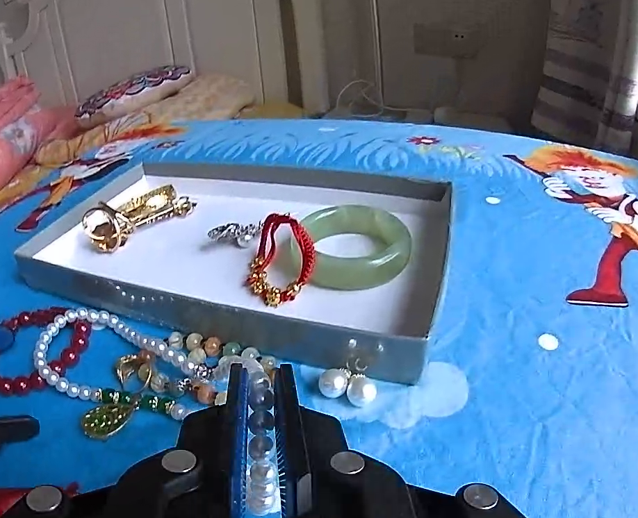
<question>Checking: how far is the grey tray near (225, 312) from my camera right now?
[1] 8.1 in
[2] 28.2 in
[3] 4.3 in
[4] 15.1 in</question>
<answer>1</answer>
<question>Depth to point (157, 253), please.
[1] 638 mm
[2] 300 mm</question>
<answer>2</answer>
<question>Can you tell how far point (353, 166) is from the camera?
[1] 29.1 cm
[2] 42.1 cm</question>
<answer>2</answer>
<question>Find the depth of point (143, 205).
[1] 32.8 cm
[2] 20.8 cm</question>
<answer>1</answer>
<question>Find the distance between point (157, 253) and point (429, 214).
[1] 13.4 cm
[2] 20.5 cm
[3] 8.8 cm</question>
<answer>2</answer>
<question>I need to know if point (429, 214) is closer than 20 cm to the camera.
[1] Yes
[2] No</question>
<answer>2</answer>
